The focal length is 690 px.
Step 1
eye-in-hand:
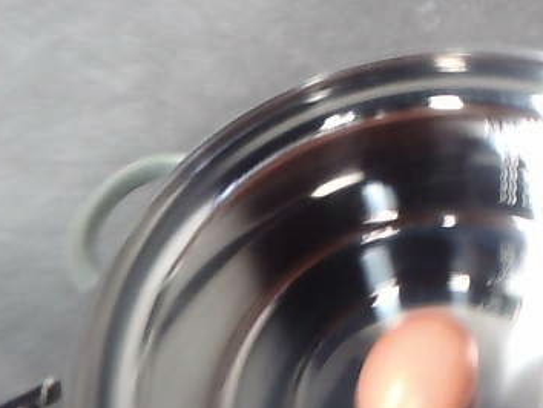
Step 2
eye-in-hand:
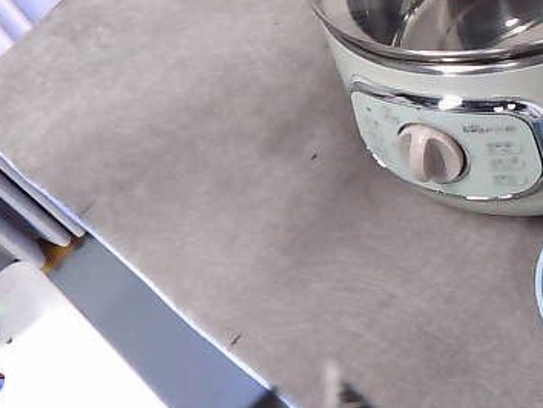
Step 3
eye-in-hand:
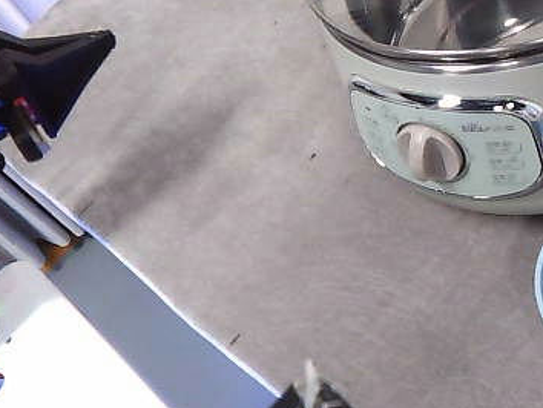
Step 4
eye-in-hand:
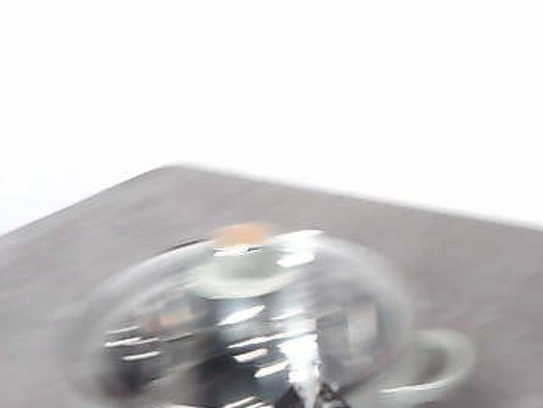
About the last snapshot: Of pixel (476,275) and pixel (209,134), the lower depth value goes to pixel (476,275).
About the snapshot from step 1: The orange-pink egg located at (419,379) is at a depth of 0.25 m.
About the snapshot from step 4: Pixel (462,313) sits 0.68 m from the camera.
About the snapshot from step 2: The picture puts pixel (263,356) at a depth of 0.43 m.
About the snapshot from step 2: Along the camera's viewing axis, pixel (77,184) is 0.62 m out.
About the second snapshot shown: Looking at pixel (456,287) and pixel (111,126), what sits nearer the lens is pixel (456,287).
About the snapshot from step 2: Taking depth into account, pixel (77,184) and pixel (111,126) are 0.07 m apart.
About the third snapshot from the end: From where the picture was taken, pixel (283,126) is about 0.56 m away.
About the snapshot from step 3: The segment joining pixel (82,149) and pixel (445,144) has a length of 0.40 m.
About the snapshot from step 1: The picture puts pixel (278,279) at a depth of 0.29 m.
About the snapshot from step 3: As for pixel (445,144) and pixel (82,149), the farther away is pixel (82,149).
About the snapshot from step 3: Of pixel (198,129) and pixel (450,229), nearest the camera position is pixel (450,229).
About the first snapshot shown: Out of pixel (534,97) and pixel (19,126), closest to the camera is pixel (534,97).
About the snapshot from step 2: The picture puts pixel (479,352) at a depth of 0.38 m.
